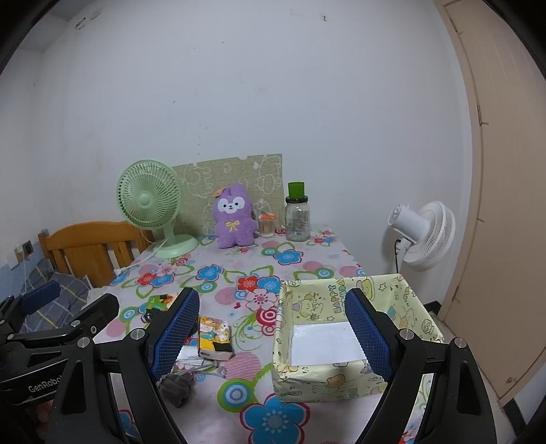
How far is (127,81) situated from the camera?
0.549 meters

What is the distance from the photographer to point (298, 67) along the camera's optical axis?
598 mm

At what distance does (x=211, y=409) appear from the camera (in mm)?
196

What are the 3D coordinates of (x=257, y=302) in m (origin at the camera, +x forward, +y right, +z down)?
(0.414, -0.029, 0.140)

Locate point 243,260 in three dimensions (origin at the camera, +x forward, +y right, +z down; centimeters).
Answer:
(59.2, -8.0, 7.5)

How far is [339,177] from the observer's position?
75.7 cm

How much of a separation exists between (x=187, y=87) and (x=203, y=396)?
892mm

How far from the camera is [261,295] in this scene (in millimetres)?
435

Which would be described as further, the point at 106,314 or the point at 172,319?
the point at 106,314

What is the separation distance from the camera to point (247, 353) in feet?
0.958

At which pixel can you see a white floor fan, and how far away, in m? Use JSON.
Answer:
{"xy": [423, 236], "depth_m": 0.638}

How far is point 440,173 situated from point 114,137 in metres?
1.492

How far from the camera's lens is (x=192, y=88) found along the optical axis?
23.85 inches

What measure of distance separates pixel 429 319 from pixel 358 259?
2.378ft

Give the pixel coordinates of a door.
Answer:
[505,205]

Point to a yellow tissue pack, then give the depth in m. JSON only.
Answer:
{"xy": [215, 336], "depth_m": 0.292}

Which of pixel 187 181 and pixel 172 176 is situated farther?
pixel 187 181

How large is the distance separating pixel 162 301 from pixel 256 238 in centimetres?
41.5

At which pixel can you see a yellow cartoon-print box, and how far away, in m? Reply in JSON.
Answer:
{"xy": [324, 383], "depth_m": 0.163}

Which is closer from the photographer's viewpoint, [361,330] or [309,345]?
[361,330]

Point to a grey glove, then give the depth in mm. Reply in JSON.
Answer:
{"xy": [177, 386], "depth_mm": 200}

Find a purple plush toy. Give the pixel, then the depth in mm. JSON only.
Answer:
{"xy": [234, 219], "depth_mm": 668}

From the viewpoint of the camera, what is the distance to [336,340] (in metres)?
0.289
